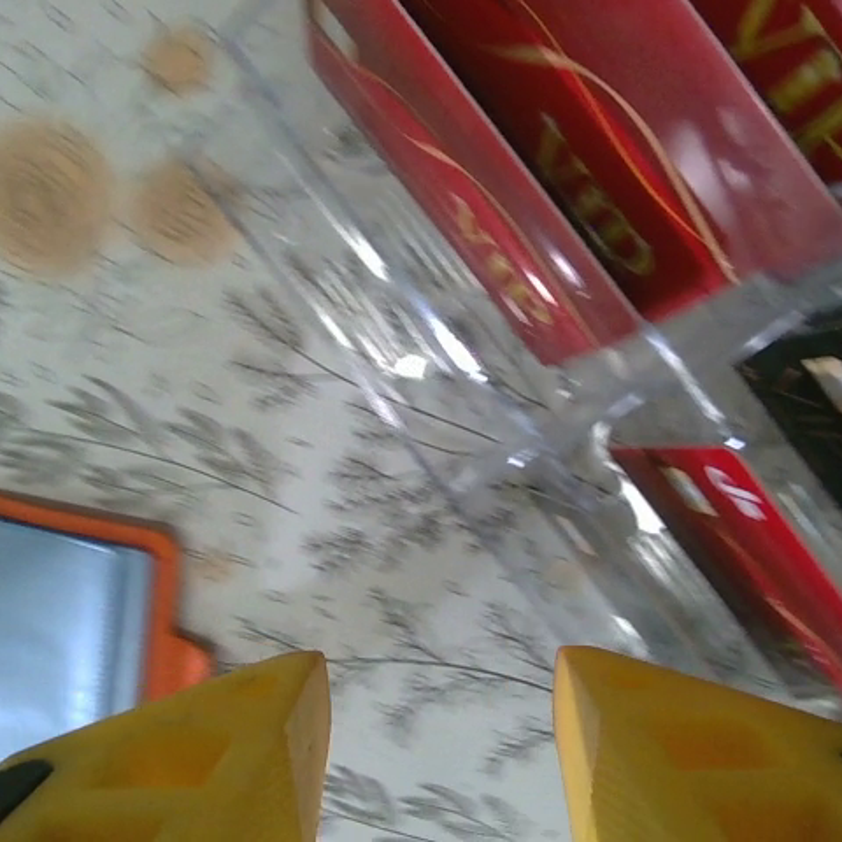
### How much higher or lower than the tool line is the credit cards at pixel (639, 158), as seen by the wrist camera?
A. up by 64 mm
B. down by 64 mm
A.

### Need the left-right offset of the credit cards at pixel (639, 158) wrt the fingertips.
A. left by 29 mm
B. right by 29 mm
B.

### How far must you still advance to be level with the credit cards at pixel (639, 158)?
A. 18 mm
B. 72 mm
C. 36 mm
C.

